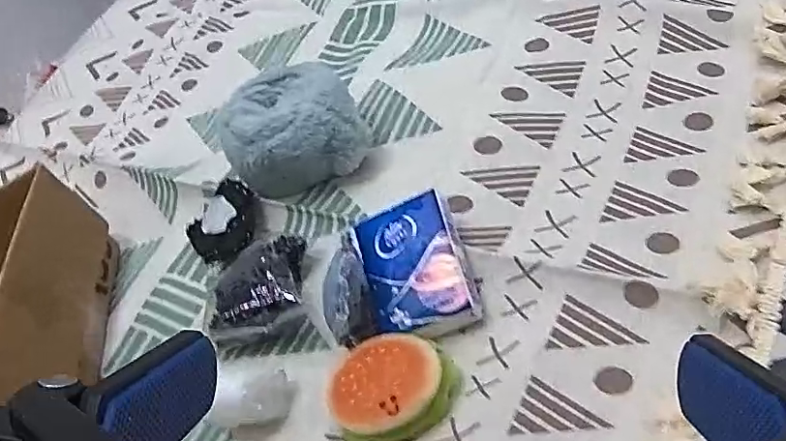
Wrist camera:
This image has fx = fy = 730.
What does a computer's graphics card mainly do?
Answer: It renders the images that are shown on the screen.
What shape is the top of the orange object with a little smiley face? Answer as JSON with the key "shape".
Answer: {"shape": "round"}
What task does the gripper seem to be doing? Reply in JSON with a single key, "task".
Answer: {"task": "picking up small items from a cloth-covered surface, perhaps to put them in a box"}
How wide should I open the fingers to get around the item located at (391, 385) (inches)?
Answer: 2.5 in
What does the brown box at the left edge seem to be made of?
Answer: Cardboard
